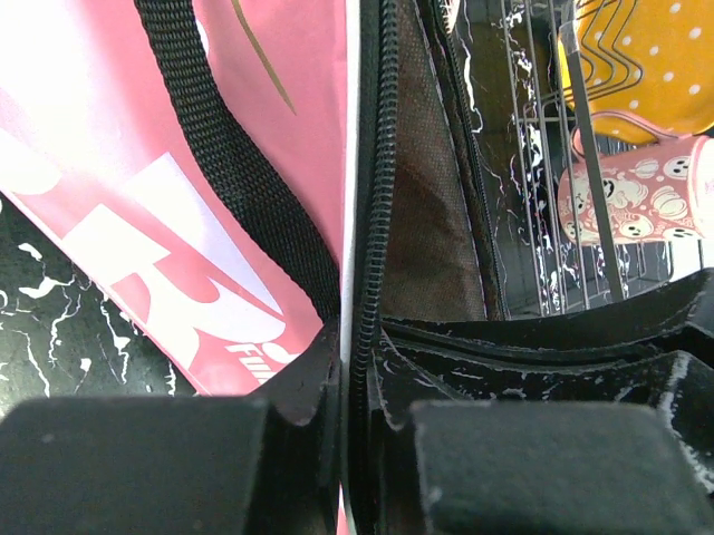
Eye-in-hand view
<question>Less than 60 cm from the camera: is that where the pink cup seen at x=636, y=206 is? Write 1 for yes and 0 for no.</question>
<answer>1</answer>
